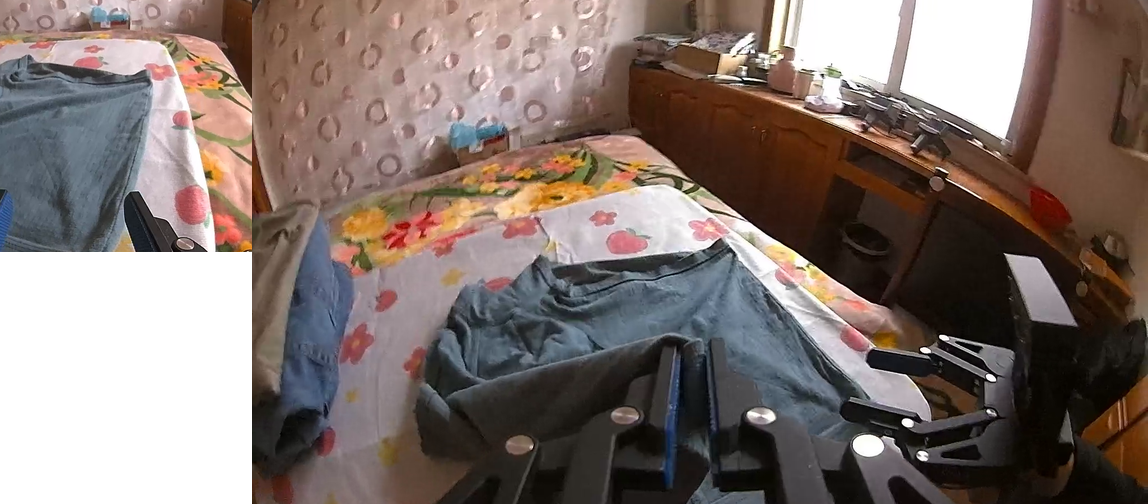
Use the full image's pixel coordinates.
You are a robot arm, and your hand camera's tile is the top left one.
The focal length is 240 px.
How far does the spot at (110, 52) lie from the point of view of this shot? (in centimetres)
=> 40.1 centimetres.
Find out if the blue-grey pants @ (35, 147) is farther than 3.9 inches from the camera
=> Yes.
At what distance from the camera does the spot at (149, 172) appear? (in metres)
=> 0.193 metres.
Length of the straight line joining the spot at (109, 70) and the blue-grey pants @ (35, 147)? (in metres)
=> 0.181 metres.
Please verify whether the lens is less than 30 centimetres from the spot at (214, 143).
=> No.
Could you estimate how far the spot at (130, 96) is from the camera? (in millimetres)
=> 267 millimetres.
